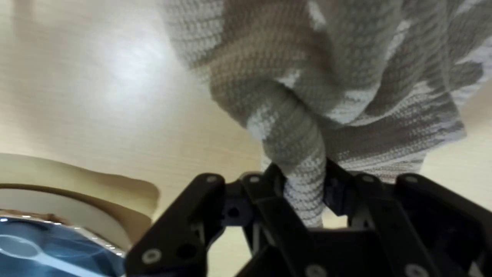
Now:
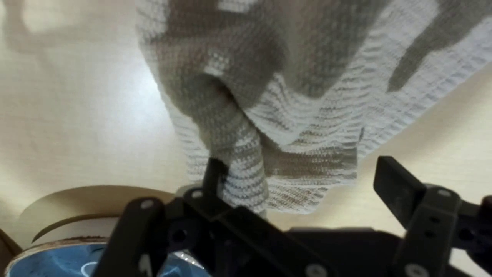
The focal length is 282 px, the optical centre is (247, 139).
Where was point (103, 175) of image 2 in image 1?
[12, 144]
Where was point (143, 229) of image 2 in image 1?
on the gripper
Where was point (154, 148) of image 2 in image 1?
[66, 121]
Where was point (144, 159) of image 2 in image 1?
[56, 132]
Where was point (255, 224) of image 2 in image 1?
on the gripper
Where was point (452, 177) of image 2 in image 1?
hidden
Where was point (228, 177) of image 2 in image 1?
moved
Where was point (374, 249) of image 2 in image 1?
on the gripper
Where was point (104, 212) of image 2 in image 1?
[21, 184]
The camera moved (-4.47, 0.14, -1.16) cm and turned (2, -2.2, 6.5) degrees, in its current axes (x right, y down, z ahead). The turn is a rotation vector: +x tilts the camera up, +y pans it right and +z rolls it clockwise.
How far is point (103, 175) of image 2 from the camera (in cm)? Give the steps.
In image 1: (12, 144)
Lens distortion: small
Without the rotation = (12, 144) rotated by (-2, 2.2, -6.5) degrees = (32, 179)
Disparity in x = 32 - 103 = -71 px
Pixels from centre = 32 - 247 = -215 px
Depth = (focal length * move right - pixels from centre * move ahead) / disparity = (282 * (-4.47) - (-215) * (-1.16)) / (-71) = (-1260.54 - 249.4) / (-71) = -1509.94 / (-71) = 21.3 cm
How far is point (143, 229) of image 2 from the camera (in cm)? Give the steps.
In image 1: it moves with the camera, so can't triangulate
Depth by eye ~ 9.4 cm
